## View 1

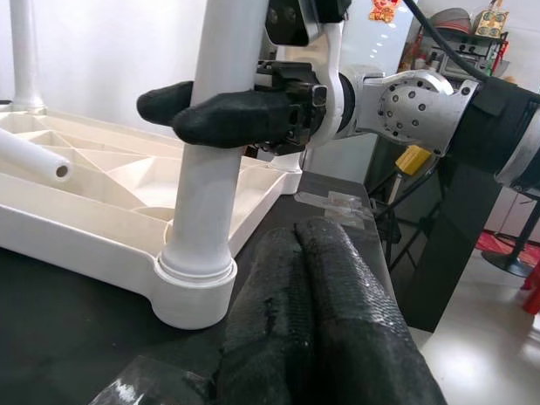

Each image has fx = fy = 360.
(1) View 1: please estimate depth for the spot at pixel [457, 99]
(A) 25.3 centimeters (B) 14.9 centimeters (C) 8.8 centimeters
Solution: A
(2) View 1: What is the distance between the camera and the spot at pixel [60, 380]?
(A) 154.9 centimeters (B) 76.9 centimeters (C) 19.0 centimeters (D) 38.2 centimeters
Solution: C
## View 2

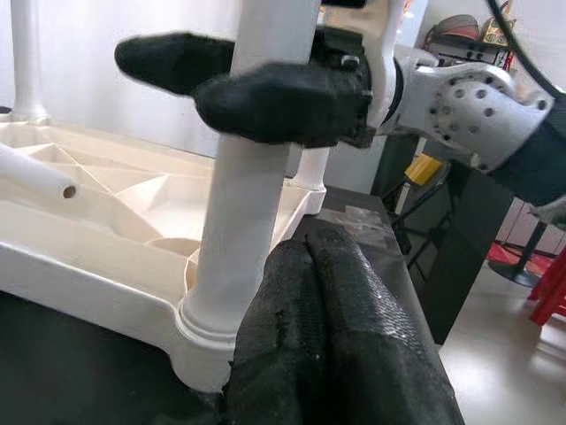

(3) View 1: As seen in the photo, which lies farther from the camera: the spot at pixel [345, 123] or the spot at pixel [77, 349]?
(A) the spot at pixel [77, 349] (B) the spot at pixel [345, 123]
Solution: B
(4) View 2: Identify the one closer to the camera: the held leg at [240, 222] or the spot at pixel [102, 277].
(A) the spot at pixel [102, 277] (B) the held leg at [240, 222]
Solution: B
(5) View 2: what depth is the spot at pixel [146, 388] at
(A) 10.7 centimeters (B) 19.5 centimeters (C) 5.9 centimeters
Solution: B
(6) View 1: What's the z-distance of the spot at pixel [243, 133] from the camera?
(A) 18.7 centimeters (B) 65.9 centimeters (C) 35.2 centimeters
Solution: A
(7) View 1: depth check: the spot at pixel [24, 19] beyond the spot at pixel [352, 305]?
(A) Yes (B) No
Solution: A
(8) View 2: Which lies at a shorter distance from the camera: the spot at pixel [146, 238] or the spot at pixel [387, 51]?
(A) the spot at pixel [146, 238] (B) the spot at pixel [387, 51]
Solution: B
